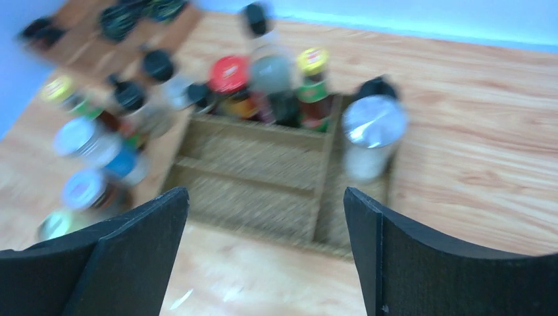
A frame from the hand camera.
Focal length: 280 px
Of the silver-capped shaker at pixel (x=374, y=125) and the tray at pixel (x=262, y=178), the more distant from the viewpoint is the tray.
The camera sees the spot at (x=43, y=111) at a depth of 63.4 cm.
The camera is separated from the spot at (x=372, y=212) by 10.5 cm.
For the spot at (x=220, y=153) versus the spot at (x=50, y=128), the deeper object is the spot at (x=50, y=128).
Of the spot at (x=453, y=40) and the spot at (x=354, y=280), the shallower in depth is the spot at (x=354, y=280).
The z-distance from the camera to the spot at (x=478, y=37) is 53.0 cm.
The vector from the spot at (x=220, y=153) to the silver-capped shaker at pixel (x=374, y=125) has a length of 29.1 cm.
